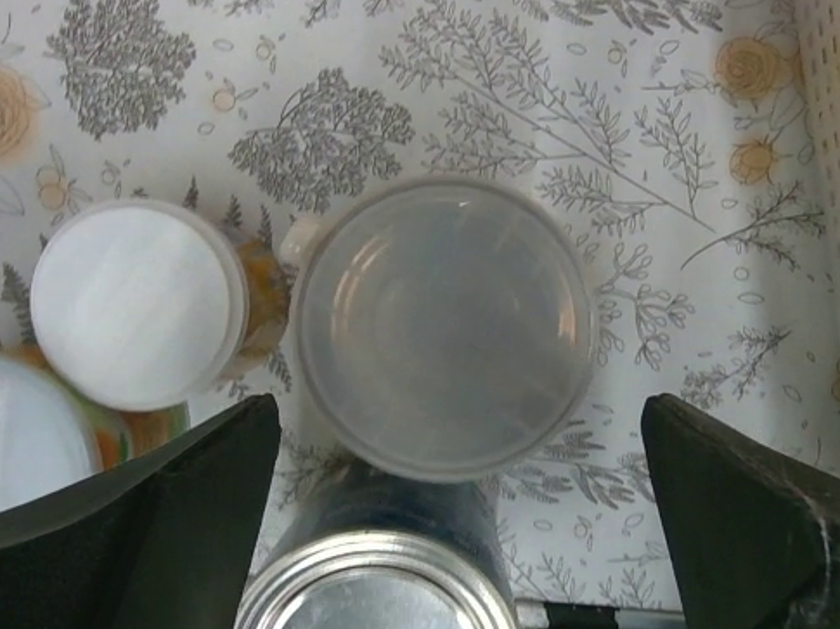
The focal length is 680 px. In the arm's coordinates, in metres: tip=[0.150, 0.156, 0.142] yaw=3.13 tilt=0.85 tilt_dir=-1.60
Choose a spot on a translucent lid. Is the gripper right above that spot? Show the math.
Translucent lid: pixel (445, 314)
Where the gripper would land: (462, 411)
Gap right in the image ≈ -0.003 m
Gap up in the image ≈ 0.021 m
Image right, in the arm's axes = (cos(yaw), sin(yaw)) = (cos(3.13), sin(3.13)) = (-1.000, 0.012)
Image up, in the arm's axes = (-sin(yaw), cos(yaw)) = (-0.012, -1.000)
Move = gap right * image right + gap up * image up = -0.003 * (-1.000, 0.012) + 0.021 * (-0.012, -1.000) = (0.003, -0.021) m
New position = tip + move = (0.150, 0.156) + (0.003, -0.021) = (0.153, 0.135) m
Distance to move = sqrt(0.003^2 + (-0.021)^2) = 0.021 m
Lined up (within 0.02 m)? 0.021 >= 0.02, so no
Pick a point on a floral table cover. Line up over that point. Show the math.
Floral table cover: pixel (248, 63)
Where the gripper would land: (462, 411)
Gap right in the image ≈ -0.086 m
Gap up in the image ≈ 0.125 m
Image right, in the arm's axes = (cos(yaw), sin(yaw)) = (cos(3.13), sin(3.13)) = (-1.000, 0.012)
Image up, in the arm's axes = (-sin(yaw), cos(yaw)) = (-0.012, -1.000)
Move = gap right * image right + gap up * image up = -0.086 * (-1.000, 0.012) + 0.125 * (-0.012, -1.000) = (0.084, -0.126) m
New position = tip + move = (0.150, 0.156) + (0.084, -0.126) = (0.234, 0.030) m
Distance to move = sqrt(0.084^2 + (-0.126)^2) = 0.151 m
Lined up to begin with (within 0.02 m)? 0.151 >= 0.02, so no
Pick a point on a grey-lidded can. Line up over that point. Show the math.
Grey-lidded can: pixel (383, 588)
Where the gripper would land: (462, 411)
Gap right in the image ≈ -0.020 m
Gap up in the image ≈ -0.051 m
Image right, in the arm's axes = (cos(yaw), sin(yaw)) = (cos(3.13), sin(3.13)) = (-1.000, 0.012)
Image up, in the arm's axes = (-sin(yaw), cos(yaw)) = (-0.012, -1.000)
Move = gap right * image right + gap up * image up = -0.020 * (-1.000, 0.012) + (-0.051) * (-0.012, -1.000) = (0.021, 0.051) m
New position = tip + move = (0.150, 0.156) + (0.021, 0.051) = (0.171, 0.207) m
Distance to move = sqrt(0.021^2 + 0.051^2) = 0.055 m
Lined up to begin with (within 0.02 m)? 0.055 >= 0.02, so no
